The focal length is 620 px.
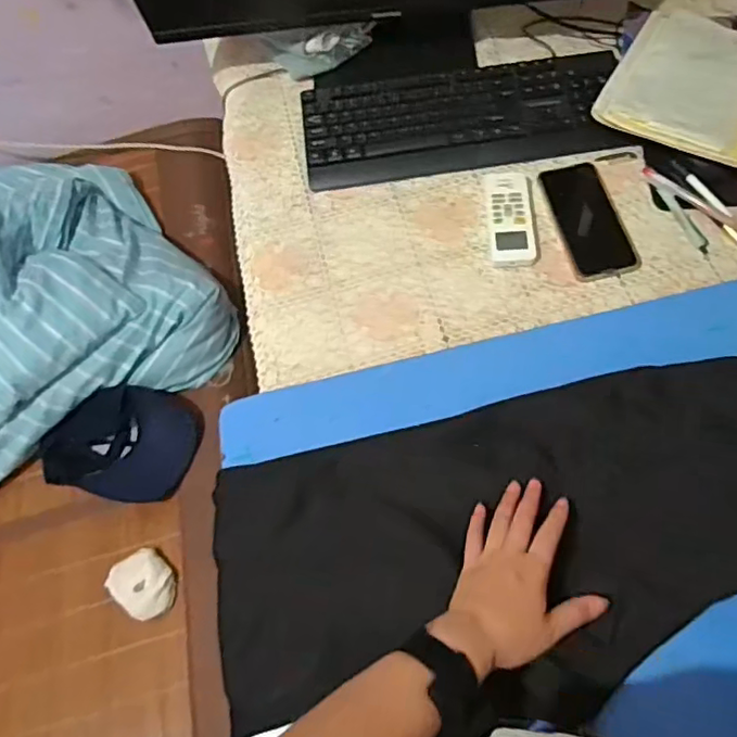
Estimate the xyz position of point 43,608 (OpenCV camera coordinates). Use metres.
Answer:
(-0.464, 0.341, 1.007)

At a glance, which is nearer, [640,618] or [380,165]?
[640,618]

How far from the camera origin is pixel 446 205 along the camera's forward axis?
29.63 inches

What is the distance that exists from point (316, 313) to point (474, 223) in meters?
0.22

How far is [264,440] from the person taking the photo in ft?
2.09

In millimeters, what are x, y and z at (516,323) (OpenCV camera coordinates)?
(168, -52, 678)

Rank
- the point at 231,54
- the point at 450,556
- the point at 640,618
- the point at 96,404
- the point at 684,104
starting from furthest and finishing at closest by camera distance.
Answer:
the point at 96,404 > the point at 231,54 > the point at 684,104 > the point at 450,556 > the point at 640,618

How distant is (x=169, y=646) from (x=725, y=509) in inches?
30.89

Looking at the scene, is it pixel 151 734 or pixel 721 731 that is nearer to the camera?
pixel 721 731

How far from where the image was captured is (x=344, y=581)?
569 millimetres

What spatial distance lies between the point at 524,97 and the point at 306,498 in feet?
1.88

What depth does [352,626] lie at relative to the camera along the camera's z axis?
55.8cm

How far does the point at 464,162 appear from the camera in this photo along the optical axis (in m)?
0.78

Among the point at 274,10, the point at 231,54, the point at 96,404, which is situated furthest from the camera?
the point at 96,404

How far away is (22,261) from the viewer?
3.448 feet

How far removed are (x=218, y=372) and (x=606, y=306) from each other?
67.6cm

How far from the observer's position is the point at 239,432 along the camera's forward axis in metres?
0.65

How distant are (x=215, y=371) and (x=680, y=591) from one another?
803 mm

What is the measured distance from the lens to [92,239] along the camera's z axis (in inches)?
44.25

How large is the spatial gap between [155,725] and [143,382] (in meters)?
0.47

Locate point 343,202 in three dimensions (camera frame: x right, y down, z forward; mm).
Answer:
(-30, -216, 780)

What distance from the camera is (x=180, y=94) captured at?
133.9cm

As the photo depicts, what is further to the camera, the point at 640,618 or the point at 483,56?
the point at 483,56
